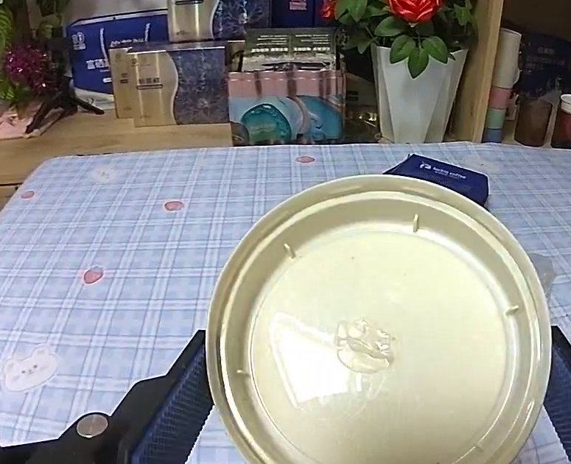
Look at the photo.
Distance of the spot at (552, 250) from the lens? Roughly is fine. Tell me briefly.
Around 492 mm.
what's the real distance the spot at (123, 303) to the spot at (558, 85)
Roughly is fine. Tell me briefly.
1070 mm
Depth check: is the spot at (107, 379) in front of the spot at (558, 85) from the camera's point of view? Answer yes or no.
yes
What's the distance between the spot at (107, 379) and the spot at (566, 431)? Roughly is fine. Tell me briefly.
Roughly 372 mm in a straight line.
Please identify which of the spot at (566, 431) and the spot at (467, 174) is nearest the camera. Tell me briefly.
It's the spot at (566, 431).
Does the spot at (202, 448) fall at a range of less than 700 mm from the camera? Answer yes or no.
yes
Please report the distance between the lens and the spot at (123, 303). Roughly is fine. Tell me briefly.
About 449 mm from the camera.
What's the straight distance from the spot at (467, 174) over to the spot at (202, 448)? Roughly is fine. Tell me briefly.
approx 470 mm
